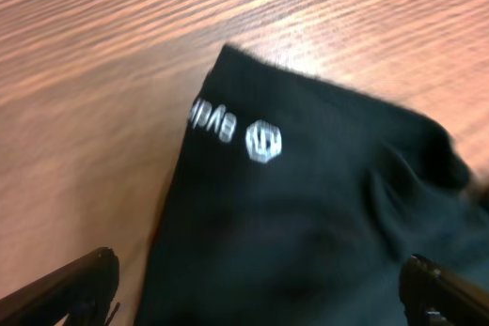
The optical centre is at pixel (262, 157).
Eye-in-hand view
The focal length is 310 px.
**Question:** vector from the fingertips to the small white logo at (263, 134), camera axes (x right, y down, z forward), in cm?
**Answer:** (0.2, -4.5, 5.9)

